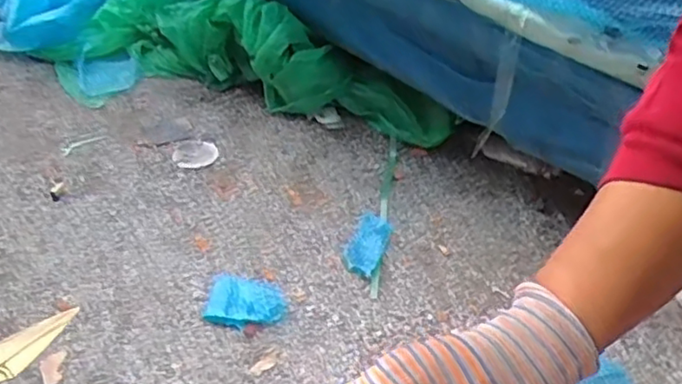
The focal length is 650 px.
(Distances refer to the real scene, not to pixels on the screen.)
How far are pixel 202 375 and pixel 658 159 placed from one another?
104.5cm

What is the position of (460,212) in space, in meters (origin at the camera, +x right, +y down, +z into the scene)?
(0.291, 0.050, 1.585)

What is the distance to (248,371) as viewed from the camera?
123.0cm

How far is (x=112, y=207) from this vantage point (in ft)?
4.956

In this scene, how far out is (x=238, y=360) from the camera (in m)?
1.246

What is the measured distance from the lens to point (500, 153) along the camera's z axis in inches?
67.29

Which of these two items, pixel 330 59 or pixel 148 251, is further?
pixel 330 59

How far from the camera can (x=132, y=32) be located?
1921 millimetres

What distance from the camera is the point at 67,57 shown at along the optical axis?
1.853m

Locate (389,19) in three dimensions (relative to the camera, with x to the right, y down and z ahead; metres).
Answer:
(0.107, -0.383, 1.444)

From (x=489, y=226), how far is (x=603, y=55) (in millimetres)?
493

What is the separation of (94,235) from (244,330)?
41.9 cm

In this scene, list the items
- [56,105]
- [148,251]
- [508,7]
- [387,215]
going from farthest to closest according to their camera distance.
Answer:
[56,105] > [387,215] > [148,251] > [508,7]

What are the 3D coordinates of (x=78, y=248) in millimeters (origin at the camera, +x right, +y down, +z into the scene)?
(-565, 121, 1398)

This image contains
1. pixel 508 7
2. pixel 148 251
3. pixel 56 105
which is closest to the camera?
pixel 508 7

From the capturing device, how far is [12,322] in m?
1.260

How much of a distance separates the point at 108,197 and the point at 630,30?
116.9 cm

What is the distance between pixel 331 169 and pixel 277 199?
0.177 m

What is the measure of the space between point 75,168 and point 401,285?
0.842m

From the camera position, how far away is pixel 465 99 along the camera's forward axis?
1.542 m

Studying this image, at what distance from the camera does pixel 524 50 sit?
4.128 feet

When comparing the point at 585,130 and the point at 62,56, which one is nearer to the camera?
the point at 585,130

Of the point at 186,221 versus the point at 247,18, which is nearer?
the point at 186,221
